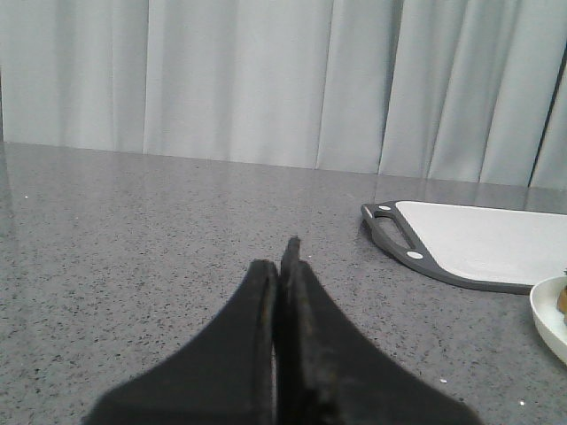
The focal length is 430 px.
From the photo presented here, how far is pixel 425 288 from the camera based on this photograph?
384mm

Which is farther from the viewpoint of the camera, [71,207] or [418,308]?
[71,207]

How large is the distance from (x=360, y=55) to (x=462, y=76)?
0.597 feet

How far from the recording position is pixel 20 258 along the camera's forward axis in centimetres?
37.3

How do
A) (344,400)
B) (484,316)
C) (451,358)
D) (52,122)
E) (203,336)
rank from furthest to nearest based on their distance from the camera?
(52,122) > (484,316) > (451,358) > (203,336) > (344,400)

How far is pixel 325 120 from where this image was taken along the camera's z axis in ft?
2.55

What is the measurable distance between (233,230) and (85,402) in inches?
10.30

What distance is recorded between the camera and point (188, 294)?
0.34 m

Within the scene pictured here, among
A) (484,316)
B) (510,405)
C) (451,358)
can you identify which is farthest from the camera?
(484,316)

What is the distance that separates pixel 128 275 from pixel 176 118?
0.47 metres

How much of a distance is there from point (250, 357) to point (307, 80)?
72.3cm

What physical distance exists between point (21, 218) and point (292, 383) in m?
0.47

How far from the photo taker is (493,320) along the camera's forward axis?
34.2cm

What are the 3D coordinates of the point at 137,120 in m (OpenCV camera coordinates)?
(-0.263, -0.129, 0.782)

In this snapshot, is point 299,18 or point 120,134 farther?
point 120,134

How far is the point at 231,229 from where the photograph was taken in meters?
0.48

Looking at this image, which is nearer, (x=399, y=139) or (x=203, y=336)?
(x=203, y=336)

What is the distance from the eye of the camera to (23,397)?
22.7 cm

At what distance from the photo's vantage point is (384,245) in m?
0.45

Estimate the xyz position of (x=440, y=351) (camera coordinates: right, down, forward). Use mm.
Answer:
(106, 107, 297)

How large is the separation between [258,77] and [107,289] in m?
0.51

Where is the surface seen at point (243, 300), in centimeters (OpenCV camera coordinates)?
(-0.9, 2.4, 9.7)

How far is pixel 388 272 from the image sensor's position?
40.9 centimetres
